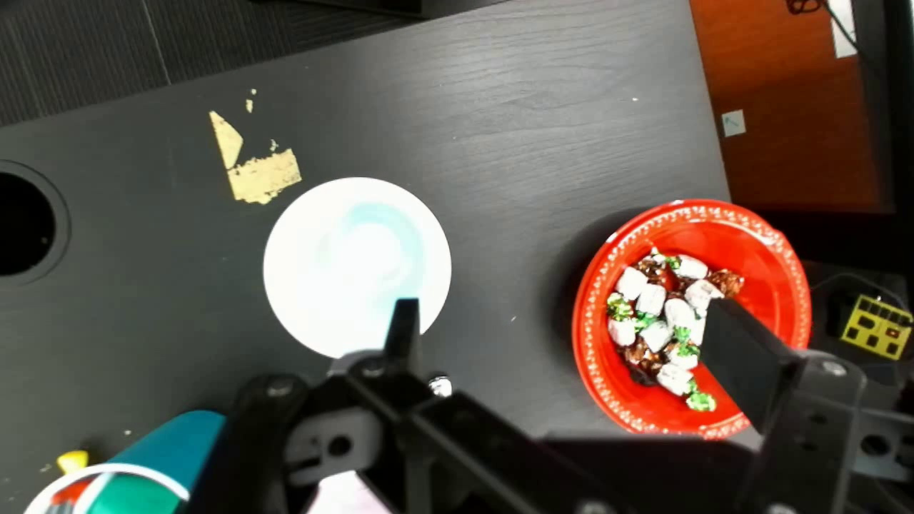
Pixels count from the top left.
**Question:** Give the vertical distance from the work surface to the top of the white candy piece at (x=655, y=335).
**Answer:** It reaches 21 mm.

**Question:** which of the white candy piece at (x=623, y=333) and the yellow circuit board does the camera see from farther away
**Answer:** That would be the yellow circuit board.

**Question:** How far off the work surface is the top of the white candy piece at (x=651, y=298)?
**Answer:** Its top is 23 mm up.

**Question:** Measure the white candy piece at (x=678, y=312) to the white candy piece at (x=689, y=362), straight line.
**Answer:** It comes to 41 mm.

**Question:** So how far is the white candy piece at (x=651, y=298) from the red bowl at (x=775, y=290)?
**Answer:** ~86 mm

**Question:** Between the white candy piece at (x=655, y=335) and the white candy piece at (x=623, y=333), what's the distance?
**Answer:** Around 28 mm, point to point.

